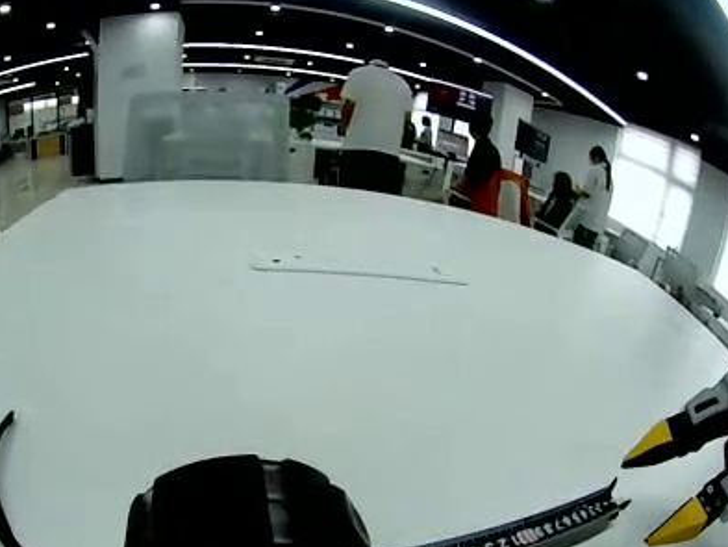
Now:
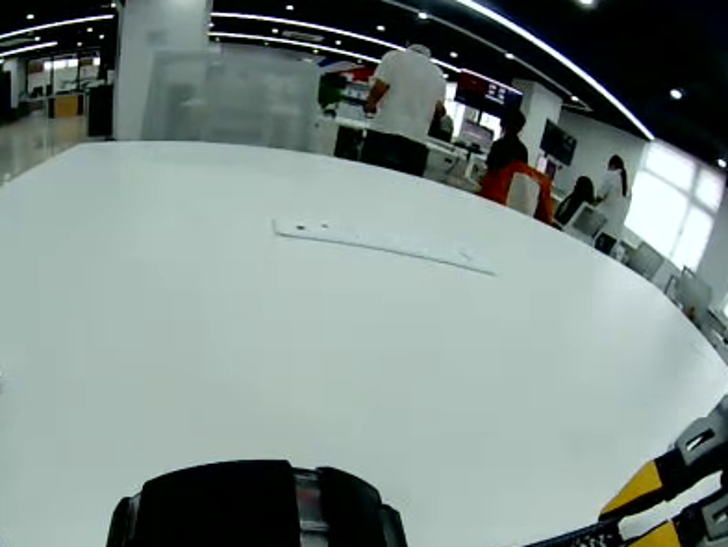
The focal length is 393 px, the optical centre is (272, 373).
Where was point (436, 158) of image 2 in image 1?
[413, 171]
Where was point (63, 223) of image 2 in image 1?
[60, 270]
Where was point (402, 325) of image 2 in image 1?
[375, 341]
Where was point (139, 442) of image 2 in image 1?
[145, 460]
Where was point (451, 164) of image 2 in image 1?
[428, 175]
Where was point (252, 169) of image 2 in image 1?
[232, 204]
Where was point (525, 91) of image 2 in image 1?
[495, 94]
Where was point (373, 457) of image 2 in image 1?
[349, 459]
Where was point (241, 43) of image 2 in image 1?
[215, 72]
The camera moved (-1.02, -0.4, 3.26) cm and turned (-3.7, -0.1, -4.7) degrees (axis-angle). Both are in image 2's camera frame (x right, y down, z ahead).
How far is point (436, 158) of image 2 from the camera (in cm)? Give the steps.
Match in image 1: (413, 171)
Lens distortion: too large to triangulate
Estimated depth ≈ 321.7 cm
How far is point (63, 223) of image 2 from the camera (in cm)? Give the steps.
Match in image 1: (60, 270)
Lens distortion: too large to triangulate
Estimated depth ≈ 37.1 cm
